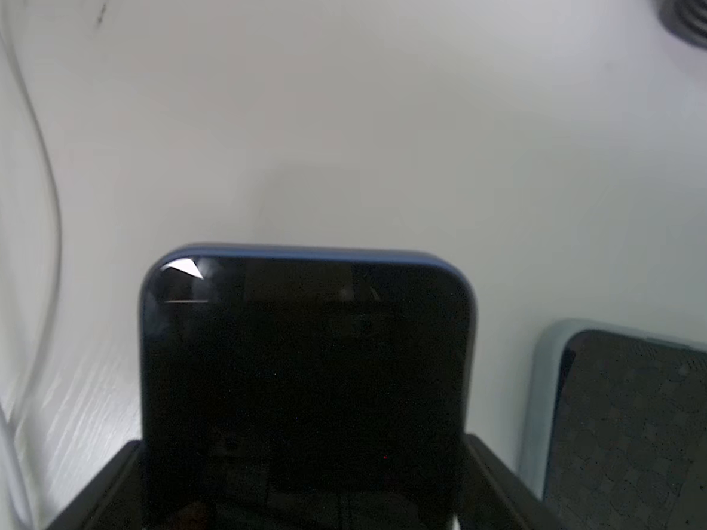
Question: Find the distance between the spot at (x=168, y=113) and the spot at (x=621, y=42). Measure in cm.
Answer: roughly 17.6 centimeters

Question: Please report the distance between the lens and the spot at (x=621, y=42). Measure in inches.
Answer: roughly 6.6 inches

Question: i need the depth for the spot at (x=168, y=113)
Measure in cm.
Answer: roughly 13.6 centimeters

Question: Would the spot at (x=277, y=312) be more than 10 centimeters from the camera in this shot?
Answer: no

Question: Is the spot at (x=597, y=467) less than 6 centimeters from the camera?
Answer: no

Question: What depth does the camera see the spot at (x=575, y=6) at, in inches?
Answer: roughly 6.5 inches

